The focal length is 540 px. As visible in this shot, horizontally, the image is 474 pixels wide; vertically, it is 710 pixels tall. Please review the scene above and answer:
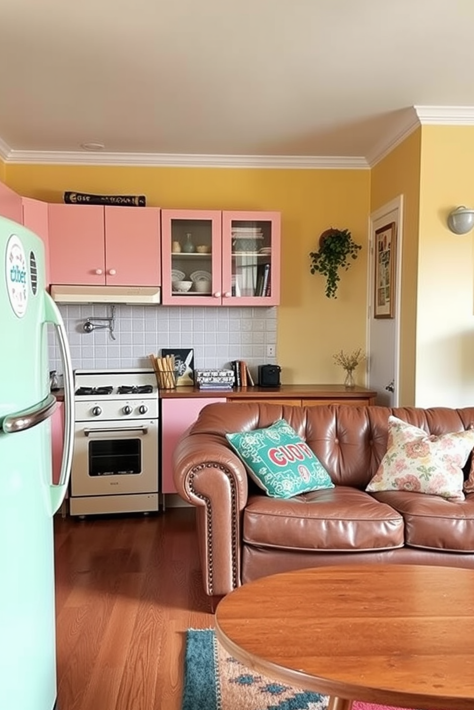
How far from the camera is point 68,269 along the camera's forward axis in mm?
3745

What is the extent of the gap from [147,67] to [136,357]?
208 centimetres

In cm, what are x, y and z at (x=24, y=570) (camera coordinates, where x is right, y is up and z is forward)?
(-54, -55, 138)

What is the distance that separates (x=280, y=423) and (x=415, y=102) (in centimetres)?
203

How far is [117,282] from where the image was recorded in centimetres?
379

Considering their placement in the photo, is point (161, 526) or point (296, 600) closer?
point (296, 600)

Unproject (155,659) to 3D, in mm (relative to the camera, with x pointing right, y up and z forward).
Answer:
(-311, -1166, 2060)

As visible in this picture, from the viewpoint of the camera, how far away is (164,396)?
3669 millimetres

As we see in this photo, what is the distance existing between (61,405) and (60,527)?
2.62ft

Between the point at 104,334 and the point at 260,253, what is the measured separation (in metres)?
1.32

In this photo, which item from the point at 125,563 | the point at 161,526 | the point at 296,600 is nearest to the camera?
the point at 296,600

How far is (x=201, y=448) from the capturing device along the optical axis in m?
2.42

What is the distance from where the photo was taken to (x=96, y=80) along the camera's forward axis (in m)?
2.84

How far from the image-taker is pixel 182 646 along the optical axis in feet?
7.04

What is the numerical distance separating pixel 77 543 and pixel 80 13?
275 cm

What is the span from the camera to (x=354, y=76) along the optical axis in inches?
111

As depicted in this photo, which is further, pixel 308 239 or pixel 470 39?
pixel 308 239

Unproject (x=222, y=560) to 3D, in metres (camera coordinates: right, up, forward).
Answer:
(-0.06, -0.90, 2.36)

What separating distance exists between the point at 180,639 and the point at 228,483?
25.6 inches

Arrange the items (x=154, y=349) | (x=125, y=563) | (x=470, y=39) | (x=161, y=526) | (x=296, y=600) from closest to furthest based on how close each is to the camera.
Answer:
(x=296, y=600) < (x=470, y=39) < (x=125, y=563) < (x=161, y=526) < (x=154, y=349)

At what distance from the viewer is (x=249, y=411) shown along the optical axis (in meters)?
3.01

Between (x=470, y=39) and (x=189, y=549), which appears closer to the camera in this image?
(x=470, y=39)

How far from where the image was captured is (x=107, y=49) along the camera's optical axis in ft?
8.29
